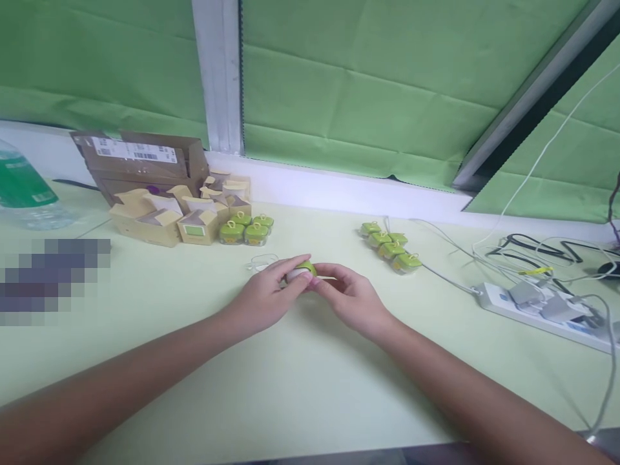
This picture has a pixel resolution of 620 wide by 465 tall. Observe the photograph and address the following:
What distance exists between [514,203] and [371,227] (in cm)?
60.2

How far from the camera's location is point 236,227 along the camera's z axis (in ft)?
1.430

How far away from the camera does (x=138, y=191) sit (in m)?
0.376

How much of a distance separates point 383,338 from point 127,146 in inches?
22.48

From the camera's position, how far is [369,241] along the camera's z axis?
0.510 meters

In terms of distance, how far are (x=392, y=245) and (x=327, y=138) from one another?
446 millimetres

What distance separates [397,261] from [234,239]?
346 millimetres

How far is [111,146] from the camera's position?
1.258ft

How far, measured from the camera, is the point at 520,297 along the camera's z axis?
1.256 feet

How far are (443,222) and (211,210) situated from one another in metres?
0.739

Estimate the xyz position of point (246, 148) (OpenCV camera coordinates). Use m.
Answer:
(-0.185, -0.326, 0.610)

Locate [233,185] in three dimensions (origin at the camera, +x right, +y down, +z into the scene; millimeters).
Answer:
(-174, -142, 479)

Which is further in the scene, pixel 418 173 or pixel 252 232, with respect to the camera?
pixel 418 173

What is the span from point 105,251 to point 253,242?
26.2 cm

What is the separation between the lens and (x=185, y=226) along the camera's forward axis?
395 mm

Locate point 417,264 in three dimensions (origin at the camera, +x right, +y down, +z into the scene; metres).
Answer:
(0.226, 0.090, 0.425)

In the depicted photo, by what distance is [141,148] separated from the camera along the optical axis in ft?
1.282

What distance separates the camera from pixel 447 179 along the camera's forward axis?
2.302 feet

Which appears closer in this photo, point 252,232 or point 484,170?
point 252,232

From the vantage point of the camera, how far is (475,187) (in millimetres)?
726
